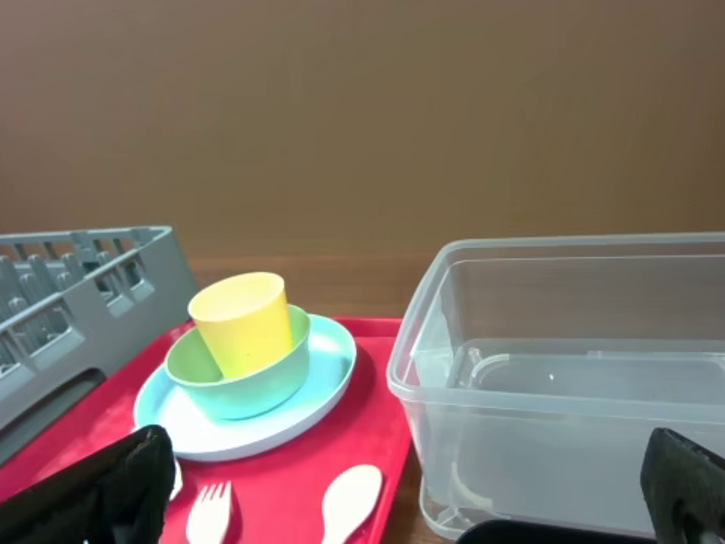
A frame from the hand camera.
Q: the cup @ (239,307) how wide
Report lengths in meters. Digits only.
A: 0.067
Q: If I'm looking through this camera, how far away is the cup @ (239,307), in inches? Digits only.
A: 14.8
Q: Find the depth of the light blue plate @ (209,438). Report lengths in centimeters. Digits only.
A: 36.9
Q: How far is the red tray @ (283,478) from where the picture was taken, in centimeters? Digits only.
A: 33.1
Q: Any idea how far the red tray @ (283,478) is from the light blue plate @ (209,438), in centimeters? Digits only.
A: 7.7
